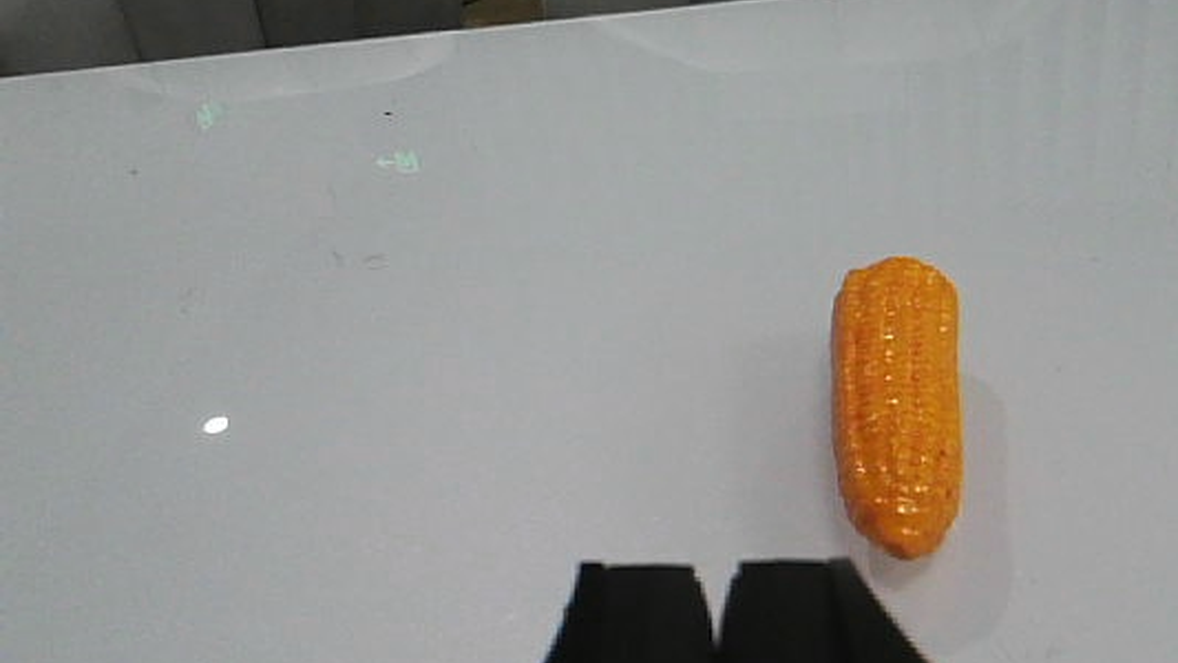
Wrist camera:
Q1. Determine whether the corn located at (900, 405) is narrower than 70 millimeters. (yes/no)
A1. yes

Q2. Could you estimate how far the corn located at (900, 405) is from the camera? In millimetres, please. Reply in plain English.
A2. The estimated depth of the corn located at (900, 405) from the camera is 339 millimeters.

